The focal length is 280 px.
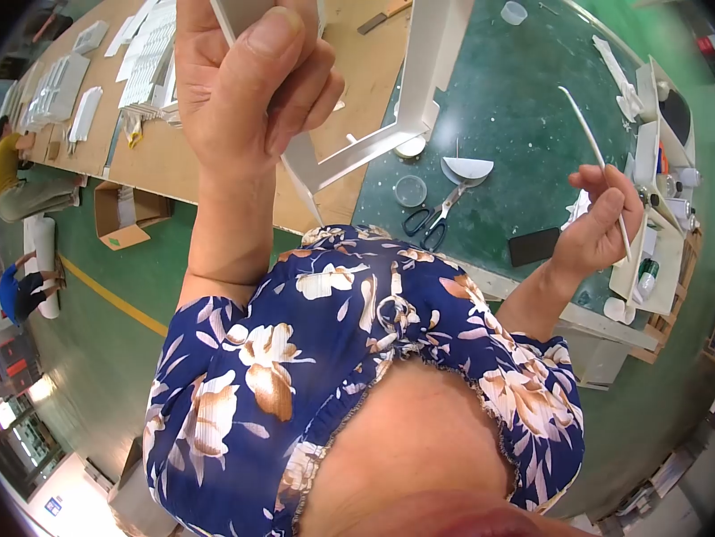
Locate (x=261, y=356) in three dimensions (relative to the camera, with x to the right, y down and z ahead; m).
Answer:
(-0.064, 0.058, 0.169)

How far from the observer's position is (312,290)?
212mm

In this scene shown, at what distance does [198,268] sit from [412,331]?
0.664 feet

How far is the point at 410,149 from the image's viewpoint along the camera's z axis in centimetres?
51.8

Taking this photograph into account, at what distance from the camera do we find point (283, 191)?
589 mm

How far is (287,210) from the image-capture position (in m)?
0.603

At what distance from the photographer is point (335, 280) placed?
0.225 meters

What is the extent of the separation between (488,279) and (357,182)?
369 mm

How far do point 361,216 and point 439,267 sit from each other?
34.6 cm

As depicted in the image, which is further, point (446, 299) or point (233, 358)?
point (446, 299)

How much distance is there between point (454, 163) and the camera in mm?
512

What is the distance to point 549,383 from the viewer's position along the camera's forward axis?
19.4cm

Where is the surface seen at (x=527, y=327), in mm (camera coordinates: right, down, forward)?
(211, 74, 289)

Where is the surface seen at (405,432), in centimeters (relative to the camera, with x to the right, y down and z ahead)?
(2.8, 9.6, 13.9)

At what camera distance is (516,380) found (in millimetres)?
185

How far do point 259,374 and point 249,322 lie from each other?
56 millimetres

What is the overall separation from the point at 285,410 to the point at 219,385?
0.048 meters

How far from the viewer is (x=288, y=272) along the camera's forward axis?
229 millimetres

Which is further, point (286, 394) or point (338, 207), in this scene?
point (338, 207)

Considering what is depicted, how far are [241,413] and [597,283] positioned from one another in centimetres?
89.7
